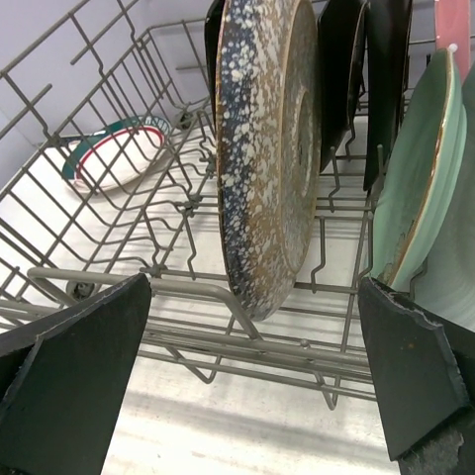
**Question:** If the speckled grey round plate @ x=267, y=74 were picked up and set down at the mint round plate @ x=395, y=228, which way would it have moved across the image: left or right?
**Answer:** Right.

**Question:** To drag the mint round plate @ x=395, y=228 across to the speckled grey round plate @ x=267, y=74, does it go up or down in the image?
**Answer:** Up.

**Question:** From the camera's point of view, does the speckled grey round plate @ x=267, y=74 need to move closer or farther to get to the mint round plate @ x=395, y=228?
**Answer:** Farther.

